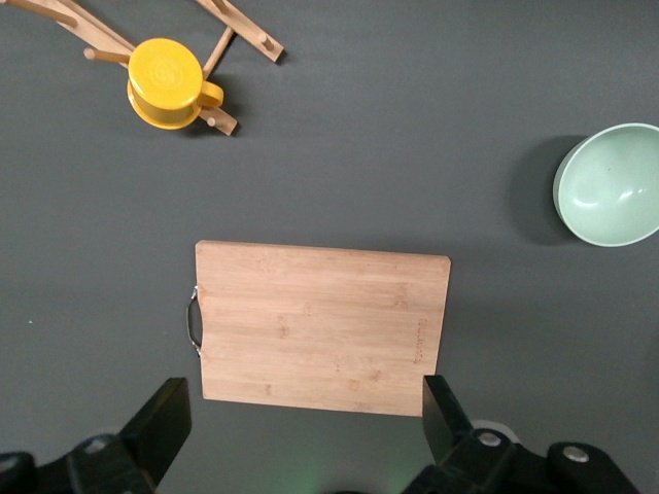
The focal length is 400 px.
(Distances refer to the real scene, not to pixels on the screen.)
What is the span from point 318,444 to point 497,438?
1.850ft

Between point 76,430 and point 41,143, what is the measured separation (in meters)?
0.438

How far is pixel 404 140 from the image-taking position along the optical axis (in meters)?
0.481

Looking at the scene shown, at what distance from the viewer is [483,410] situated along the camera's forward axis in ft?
1.891

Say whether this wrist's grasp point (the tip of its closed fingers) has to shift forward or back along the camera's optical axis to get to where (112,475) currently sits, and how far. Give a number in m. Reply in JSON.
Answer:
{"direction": "back", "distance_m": 0.076}

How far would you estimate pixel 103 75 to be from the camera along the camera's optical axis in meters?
0.477

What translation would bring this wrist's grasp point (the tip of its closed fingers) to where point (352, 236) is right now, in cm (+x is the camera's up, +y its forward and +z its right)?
(8.2, 35.1, 3.6)

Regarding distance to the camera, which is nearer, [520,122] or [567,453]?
[567,453]

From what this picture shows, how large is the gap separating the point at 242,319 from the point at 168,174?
213 millimetres

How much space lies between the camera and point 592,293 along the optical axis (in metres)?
0.521

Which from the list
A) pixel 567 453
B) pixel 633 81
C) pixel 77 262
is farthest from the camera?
pixel 77 262

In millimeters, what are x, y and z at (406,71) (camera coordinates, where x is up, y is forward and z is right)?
(208, 459, 85)

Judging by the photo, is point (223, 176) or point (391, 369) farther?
point (391, 369)

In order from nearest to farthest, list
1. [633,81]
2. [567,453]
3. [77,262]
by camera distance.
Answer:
[567,453] < [633,81] < [77,262]

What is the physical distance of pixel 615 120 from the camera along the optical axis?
0.463 m

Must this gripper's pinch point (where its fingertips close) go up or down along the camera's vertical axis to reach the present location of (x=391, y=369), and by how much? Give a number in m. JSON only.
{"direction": "down", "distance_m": 0.102}

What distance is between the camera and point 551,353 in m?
0.547

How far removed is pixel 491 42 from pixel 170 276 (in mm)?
493

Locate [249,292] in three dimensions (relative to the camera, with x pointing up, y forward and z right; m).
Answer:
(-0.055, 0.531, -0.110)

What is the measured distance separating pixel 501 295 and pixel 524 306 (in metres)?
0.035

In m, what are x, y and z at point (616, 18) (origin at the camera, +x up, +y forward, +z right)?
(0.256, 0.435, 0.311)

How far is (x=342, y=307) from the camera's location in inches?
20.84

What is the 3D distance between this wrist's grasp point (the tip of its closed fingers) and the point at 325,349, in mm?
391

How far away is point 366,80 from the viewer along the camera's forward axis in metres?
0.464

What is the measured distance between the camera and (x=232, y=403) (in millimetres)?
595

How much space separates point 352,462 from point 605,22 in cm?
66.3

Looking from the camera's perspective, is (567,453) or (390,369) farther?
(390,369)
